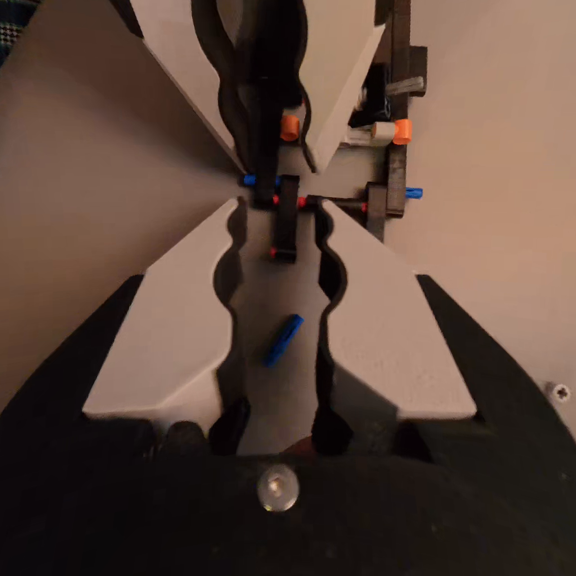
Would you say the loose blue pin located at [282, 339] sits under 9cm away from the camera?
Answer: nope
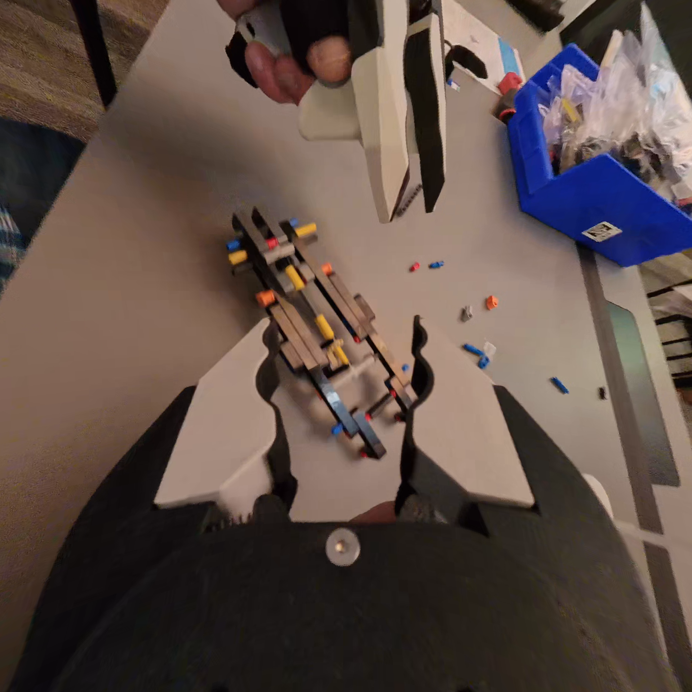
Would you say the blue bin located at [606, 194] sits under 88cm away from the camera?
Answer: yep
